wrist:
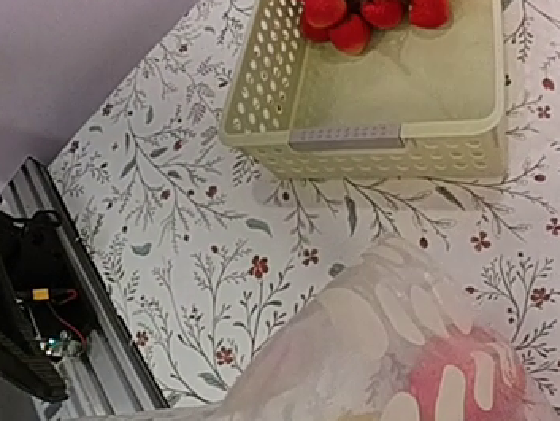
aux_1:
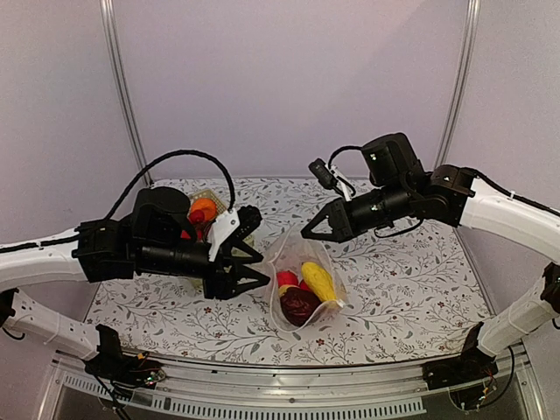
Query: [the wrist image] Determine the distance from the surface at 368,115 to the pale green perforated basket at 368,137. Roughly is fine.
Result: 12 cm.
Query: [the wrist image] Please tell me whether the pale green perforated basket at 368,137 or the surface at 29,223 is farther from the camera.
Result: The surface at 29,223.
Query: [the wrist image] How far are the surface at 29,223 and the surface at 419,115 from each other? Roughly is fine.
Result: 45 cm.
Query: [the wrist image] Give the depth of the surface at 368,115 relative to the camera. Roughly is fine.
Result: 45 cm.
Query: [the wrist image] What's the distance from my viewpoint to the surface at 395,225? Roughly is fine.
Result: 40 cm.
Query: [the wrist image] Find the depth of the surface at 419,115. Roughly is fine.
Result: 43 cm.
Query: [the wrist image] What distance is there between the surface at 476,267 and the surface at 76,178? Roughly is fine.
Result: 46 cm.
